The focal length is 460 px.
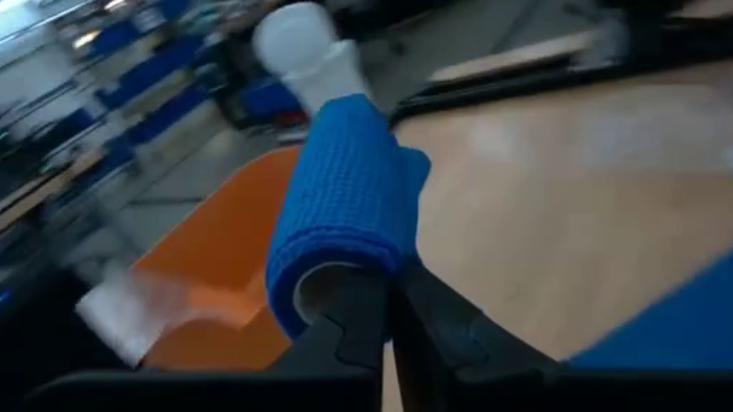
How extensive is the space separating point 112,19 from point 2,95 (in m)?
1.156

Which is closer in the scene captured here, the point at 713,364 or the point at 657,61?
the point at 713,364

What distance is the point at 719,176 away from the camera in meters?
0.382

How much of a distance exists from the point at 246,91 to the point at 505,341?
11.035 feet

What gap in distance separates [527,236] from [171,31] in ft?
15.675

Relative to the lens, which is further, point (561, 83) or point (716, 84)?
point (561, 83)

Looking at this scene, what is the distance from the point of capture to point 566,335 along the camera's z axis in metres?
0.329

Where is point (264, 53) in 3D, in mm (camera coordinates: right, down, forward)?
(-567, -849, 2519)

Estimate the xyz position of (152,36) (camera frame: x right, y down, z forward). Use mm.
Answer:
(-2064, -1637, 4296)

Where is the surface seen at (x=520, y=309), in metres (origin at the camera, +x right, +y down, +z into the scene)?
(0.120, 0.080, 0.364)

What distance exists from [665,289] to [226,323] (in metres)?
0.320

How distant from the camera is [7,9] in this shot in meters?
3.684

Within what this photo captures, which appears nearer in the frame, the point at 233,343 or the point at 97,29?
the point at 233,343

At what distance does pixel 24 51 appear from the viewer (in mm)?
3689

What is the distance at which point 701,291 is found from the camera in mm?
309

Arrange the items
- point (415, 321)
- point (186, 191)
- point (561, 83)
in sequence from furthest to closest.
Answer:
1. point (186, 191)
2. point (561, 83)
3. point (415, 321)

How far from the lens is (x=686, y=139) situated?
0.434 meters

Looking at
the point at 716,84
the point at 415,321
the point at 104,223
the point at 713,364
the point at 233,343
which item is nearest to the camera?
the point at 415,321

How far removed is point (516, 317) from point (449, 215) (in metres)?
0.170

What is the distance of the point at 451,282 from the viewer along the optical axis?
42.6cm

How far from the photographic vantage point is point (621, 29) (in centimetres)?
54.4

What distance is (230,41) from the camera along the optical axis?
11.468ft

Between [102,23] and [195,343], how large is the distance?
4.688 m
